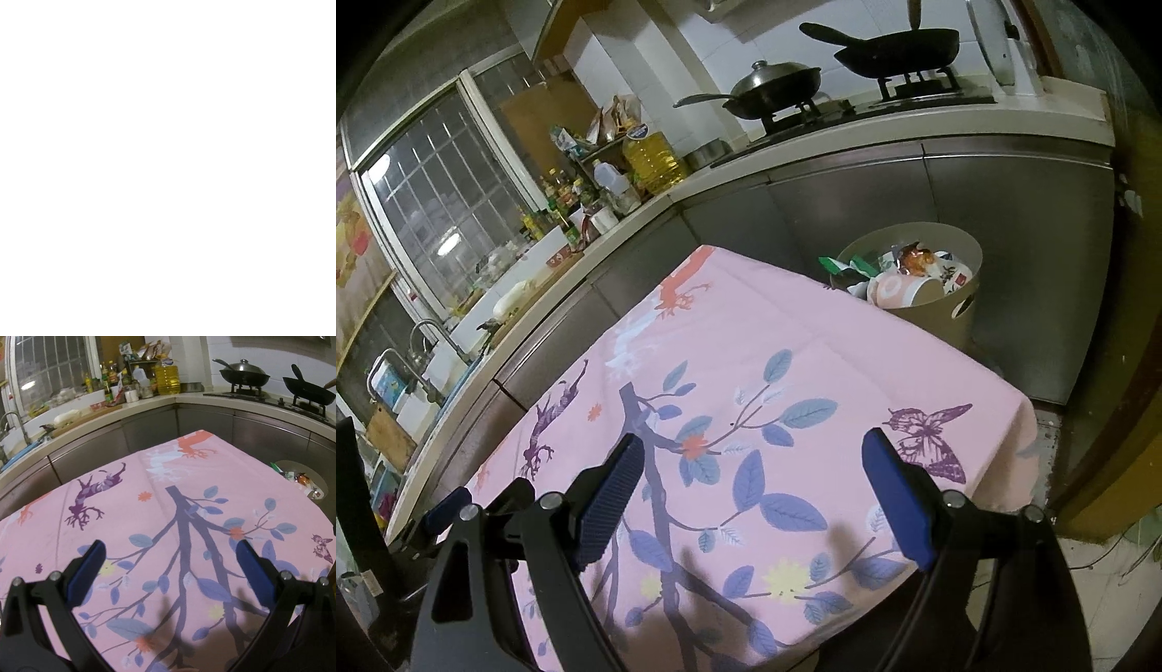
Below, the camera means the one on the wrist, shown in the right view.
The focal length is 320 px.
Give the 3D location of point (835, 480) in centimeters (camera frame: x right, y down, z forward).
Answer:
(6.0, 9.2, 20.8)

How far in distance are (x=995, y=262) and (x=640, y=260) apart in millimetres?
922

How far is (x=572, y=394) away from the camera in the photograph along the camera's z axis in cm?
47.9

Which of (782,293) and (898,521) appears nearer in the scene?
(898,521)

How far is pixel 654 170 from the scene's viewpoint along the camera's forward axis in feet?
3.381

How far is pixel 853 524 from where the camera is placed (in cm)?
18.0

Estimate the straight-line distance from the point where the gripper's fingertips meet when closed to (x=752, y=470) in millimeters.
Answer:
128

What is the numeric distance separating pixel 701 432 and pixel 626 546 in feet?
0.448

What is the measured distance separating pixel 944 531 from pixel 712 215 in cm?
95.3

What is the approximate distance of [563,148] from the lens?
935mm

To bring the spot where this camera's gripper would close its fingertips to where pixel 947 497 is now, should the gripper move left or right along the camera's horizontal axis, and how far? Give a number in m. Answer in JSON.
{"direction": "right", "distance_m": 0.055}

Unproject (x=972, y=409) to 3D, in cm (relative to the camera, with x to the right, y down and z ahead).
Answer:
(16.0, 4.2, 18.8)

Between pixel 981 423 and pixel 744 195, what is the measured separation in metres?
0.755

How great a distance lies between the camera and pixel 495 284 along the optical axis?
3.102ft

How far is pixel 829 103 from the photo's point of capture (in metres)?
0.818

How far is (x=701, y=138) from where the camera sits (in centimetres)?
115.6

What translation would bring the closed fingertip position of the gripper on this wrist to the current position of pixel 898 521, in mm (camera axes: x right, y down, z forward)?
(43, 14, -51)

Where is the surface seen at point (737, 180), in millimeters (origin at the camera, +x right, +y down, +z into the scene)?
(-38, -438, 725)

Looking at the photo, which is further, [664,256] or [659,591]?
[664,256]

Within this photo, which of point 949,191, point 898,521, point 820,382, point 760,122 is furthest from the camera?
point 760,122

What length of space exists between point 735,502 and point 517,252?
137.8 cm

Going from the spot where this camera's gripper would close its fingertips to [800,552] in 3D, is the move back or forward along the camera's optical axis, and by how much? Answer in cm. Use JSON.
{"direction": "forward", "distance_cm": 5.3}

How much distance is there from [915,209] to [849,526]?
563 mm

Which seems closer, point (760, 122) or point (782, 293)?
point (782, 293)

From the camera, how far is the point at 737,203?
78.8 cm

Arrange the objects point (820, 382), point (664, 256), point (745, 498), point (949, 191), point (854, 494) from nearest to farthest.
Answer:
point (854, 494) < point (745, 498) < point (820, 382) < point (949, 191) < point (664, 256)

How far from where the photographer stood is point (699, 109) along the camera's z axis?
3.388 feet
